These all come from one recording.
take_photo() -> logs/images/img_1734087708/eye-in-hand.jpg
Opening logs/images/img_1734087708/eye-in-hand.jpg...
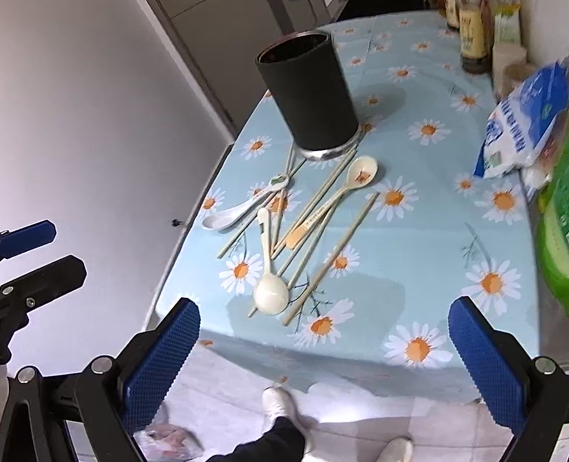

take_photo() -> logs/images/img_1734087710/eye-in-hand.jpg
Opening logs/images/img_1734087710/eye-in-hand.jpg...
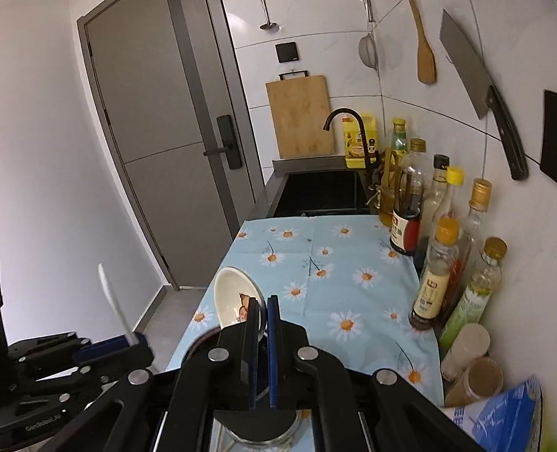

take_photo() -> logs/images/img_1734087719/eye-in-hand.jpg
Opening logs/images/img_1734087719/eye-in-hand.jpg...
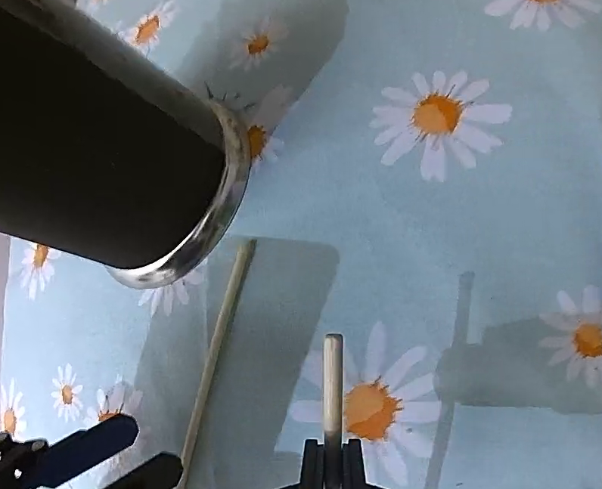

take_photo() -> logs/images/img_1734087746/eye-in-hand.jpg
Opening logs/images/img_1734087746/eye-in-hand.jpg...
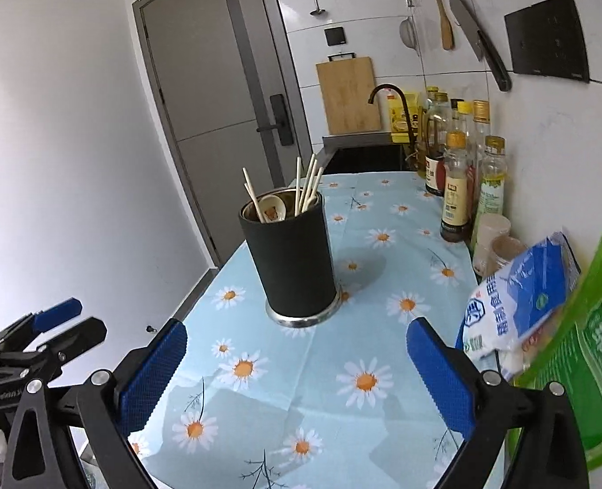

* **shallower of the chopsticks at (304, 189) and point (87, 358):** the chopsticks at (304, 189)
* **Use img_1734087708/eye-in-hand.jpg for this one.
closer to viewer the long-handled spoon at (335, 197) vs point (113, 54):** the long-handled spoon at (335, 197)
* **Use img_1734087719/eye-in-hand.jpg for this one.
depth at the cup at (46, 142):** 15.4 centimetres
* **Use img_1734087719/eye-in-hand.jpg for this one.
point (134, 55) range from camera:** 19.2 centimetres
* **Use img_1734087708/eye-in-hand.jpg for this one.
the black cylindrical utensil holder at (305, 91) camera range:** 36.1 centimetres
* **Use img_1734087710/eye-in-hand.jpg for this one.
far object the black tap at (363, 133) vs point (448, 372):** the black tap at (363, 133)
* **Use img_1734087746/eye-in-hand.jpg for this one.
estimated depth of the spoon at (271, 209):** 38.4 centimetres
